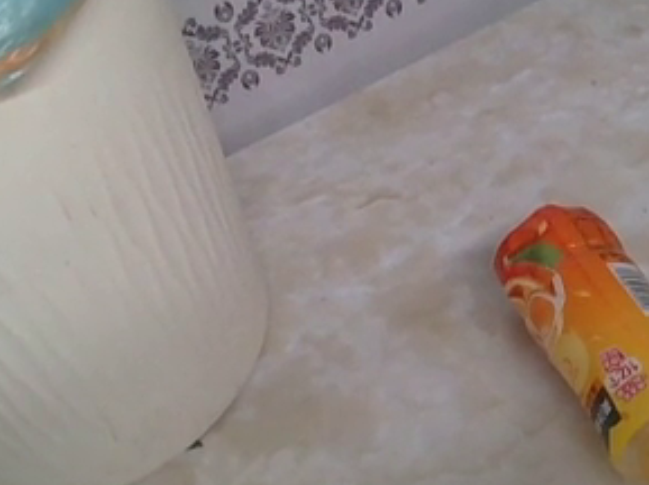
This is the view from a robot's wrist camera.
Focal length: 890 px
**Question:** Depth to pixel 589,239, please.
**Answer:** 42 cm

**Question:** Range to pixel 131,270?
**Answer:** 38 cm

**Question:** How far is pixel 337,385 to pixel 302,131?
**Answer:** 23 cm

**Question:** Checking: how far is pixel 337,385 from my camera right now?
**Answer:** 48 cm

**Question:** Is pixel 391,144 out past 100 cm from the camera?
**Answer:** no

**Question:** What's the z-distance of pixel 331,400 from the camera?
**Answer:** 47 cm

